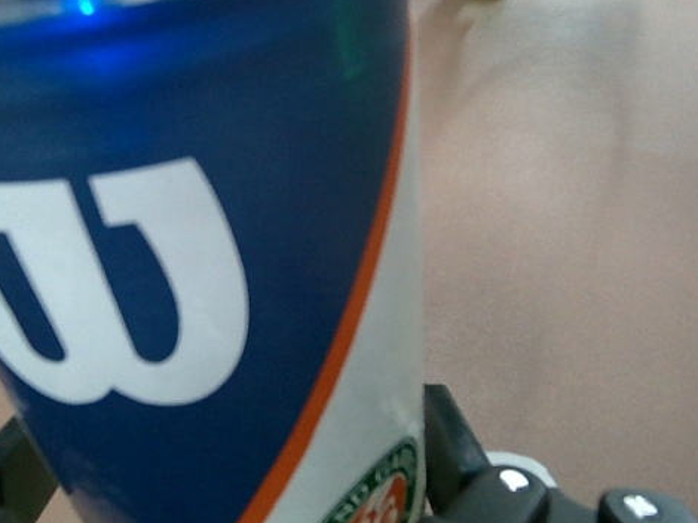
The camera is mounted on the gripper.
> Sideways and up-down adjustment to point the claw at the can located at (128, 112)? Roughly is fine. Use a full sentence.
The in-plane displacement between the gripper axis and the can located at (128, 112) amounts to 0.01 m left and 0.08 m up.
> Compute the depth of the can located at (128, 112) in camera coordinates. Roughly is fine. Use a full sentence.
The depth of the can located at (128, 112) is 0.06 m.
